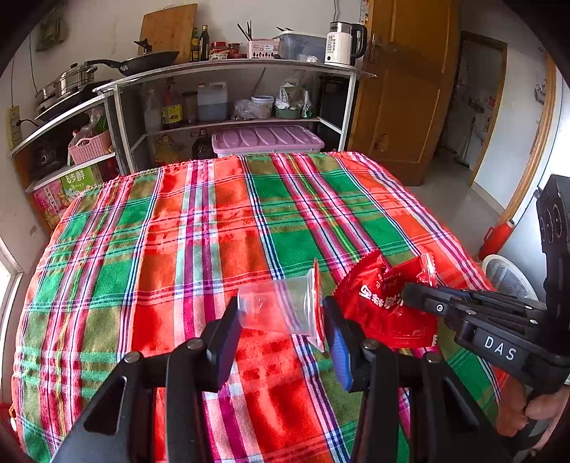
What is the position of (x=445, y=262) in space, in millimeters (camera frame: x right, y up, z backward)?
(192, -20, -204)

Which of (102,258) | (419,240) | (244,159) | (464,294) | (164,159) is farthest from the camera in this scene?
(164,159)

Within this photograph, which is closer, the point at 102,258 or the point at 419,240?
the point at 102,258

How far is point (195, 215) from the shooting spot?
22.9 centimetres

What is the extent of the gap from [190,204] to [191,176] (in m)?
0.072

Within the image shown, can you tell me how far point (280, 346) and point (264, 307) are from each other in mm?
51

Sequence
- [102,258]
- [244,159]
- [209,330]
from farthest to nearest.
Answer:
[244,159] > [102,258] > [209,330]

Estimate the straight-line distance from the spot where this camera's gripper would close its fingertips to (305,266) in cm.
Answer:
6.8

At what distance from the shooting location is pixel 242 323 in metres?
0.111

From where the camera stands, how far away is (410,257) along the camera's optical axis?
208 mm

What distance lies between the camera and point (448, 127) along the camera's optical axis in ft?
6.496

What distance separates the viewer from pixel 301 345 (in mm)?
141

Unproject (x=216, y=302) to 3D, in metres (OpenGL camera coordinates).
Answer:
(-0.050, -0.044, -0.160)

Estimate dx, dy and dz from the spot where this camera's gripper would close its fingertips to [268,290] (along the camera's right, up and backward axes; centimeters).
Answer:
(-0.7, 1.1, 1.9)

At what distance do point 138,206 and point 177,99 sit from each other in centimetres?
94.3

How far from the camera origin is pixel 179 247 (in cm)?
19.6

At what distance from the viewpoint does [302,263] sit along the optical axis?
19.6cm

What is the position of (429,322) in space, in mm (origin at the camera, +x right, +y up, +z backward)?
(110, -58, -128)

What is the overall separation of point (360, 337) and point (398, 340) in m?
0.078

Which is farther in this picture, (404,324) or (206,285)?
(206,285)

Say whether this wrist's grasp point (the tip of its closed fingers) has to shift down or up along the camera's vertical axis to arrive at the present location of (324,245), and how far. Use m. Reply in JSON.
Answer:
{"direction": "up", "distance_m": 0.034}

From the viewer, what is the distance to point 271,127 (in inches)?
42.59

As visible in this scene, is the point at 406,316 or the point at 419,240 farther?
the point at 419,240

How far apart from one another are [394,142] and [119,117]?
1.442 m

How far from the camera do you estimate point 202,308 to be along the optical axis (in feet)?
0.508

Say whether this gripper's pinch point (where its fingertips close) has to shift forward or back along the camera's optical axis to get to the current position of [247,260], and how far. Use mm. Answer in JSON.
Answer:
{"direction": "forward", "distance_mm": 62}

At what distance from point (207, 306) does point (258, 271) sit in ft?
0.172
